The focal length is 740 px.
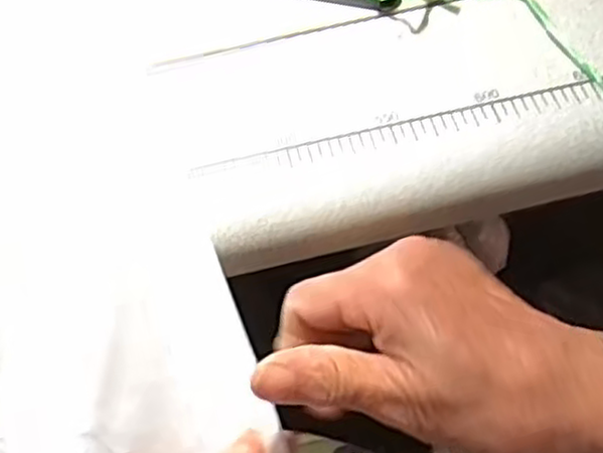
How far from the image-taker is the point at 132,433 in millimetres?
270

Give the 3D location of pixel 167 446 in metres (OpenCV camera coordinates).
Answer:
(-0.050, 0.082, 0.278)

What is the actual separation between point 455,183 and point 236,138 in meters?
0.105

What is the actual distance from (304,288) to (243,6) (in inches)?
6.76

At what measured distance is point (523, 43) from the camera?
14.47 inches

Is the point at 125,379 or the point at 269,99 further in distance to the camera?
the point at 269,99

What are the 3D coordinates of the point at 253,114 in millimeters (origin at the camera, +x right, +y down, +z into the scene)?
(-23, -54, 355)

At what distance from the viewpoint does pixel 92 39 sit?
36.8 centimetres

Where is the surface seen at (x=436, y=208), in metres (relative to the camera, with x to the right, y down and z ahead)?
(0.063, -0.008, 0.349)

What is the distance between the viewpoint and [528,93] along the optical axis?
0.357m

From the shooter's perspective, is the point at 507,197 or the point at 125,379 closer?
the point at 125,379

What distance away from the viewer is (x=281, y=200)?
33.9 centimetres

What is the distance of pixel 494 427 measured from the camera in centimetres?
25.4

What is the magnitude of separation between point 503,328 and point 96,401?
0.477ft

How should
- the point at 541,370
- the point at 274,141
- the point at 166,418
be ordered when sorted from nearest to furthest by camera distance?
the point at 541,370 → the point at 166,418 → the point at 274,141

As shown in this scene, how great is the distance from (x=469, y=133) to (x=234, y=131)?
111mm

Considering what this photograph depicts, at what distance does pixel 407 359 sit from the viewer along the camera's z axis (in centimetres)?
26.2

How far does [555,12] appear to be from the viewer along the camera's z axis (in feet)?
1.238

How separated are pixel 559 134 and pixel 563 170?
0.056 ft

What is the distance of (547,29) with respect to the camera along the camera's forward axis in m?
0.371

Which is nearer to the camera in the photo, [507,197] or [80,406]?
[80,406]

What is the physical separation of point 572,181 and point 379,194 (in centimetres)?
9.2

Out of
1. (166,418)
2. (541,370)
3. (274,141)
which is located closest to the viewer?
(541,370)
